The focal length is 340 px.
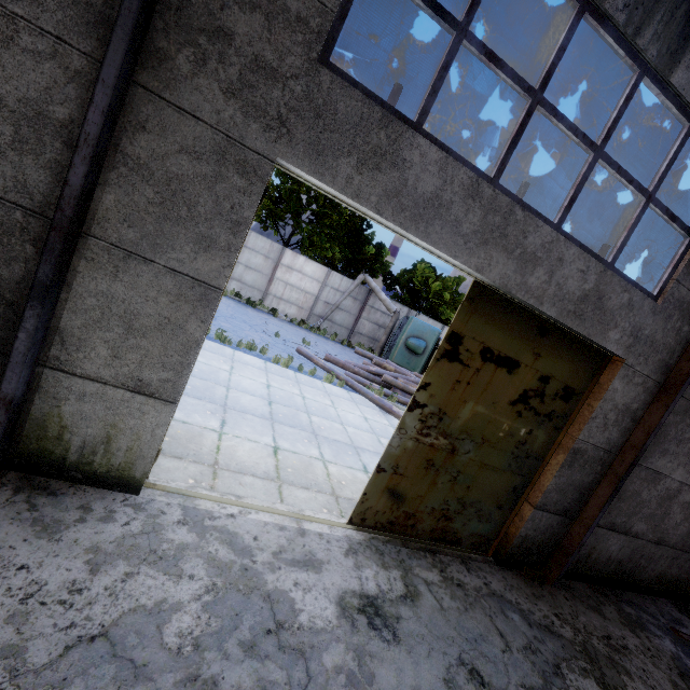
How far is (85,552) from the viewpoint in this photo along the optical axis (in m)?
3.05

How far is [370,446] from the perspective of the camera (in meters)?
8.31

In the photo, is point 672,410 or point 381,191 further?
point 672,410

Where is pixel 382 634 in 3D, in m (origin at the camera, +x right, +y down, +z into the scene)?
(0.39, 3.03, 3.61)

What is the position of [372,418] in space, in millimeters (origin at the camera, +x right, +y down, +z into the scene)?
(825, 2216, 10352)

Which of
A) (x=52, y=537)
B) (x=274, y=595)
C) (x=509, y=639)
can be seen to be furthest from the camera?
(x=509, y=639)

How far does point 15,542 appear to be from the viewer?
288 cm

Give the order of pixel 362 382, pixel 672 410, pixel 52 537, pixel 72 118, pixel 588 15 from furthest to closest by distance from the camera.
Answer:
1. pixel 362 382
2. pixel 672 410
3. pixel 588 15
4. pixel 52 537
5. pixel 72 118

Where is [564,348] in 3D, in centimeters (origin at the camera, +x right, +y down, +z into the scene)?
(325, 6, 511)

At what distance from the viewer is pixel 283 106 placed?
3.18 metres

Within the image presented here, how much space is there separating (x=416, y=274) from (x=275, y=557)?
949 inches

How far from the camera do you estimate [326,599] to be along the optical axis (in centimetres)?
370

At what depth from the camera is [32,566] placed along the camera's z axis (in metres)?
2.78

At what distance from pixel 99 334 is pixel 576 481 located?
7.00 m

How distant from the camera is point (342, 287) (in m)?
21.0

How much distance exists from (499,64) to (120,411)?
536 centimetres

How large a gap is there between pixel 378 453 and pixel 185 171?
6.91 metres

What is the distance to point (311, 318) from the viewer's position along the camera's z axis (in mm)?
21094

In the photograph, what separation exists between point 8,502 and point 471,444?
5377 mm

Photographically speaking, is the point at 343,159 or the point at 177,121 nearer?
the point at 177,121

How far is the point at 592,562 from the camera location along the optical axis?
642 cm

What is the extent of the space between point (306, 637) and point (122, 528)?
2.07 meters

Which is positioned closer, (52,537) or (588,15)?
(52,537)
